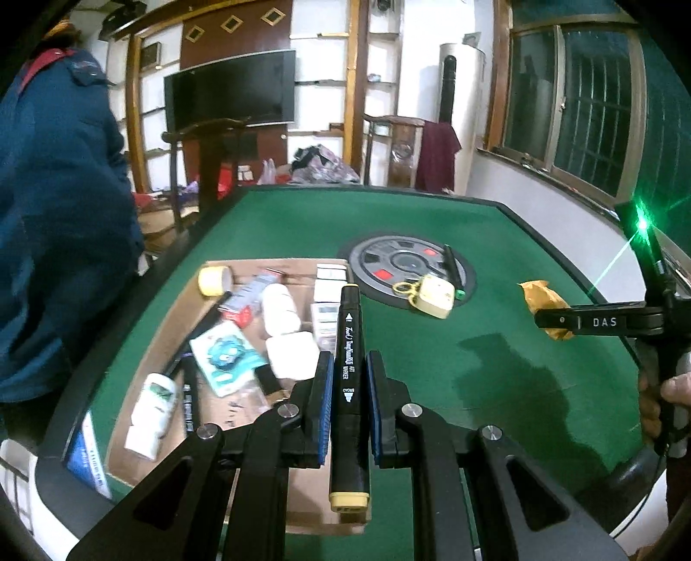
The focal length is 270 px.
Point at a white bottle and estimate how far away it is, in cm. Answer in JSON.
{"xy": [281, 320], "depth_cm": 26.0}
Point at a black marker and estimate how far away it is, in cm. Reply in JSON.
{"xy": [349, 490], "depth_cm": 6.5}
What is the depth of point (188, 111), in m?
1.561
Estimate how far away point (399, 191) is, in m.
0.724
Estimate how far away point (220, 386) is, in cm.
20.6
